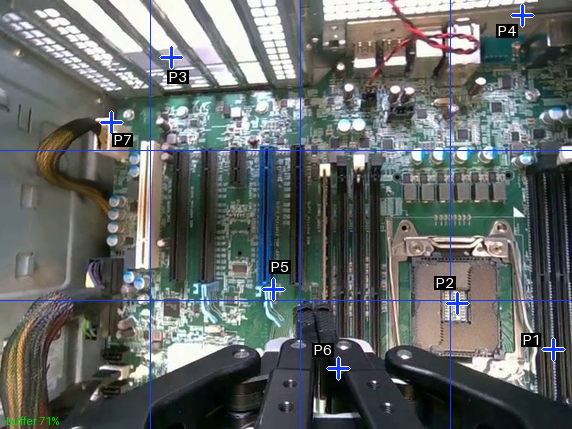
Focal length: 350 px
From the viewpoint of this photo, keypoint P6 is 0.10 m away.
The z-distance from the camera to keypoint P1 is 0.20 m.
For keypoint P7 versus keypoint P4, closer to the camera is keypoint P4.
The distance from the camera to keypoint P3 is 0.20 m.
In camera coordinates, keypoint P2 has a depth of 0.21 m.
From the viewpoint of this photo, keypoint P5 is 0.22 m away.
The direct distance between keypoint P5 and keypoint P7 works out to 0.15 m.
